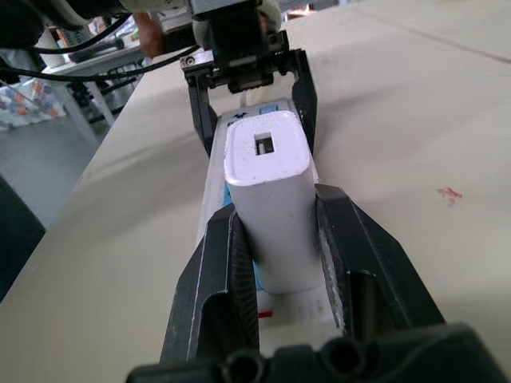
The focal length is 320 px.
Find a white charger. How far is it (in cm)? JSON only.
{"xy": [271, 192], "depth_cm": 7.9}
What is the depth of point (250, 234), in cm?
8.7
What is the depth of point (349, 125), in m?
0.22
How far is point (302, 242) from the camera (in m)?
0.09
